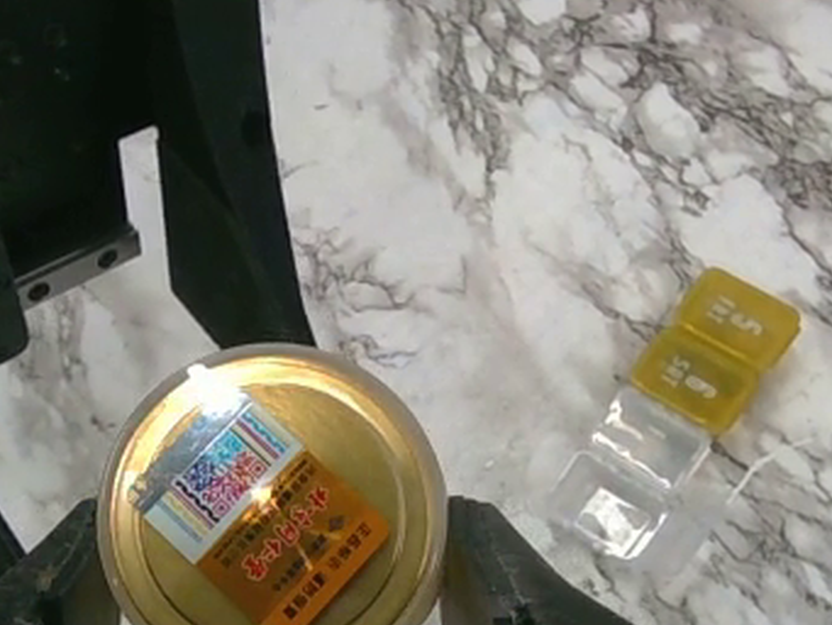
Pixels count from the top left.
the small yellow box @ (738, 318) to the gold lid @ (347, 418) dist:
288 millimeters.
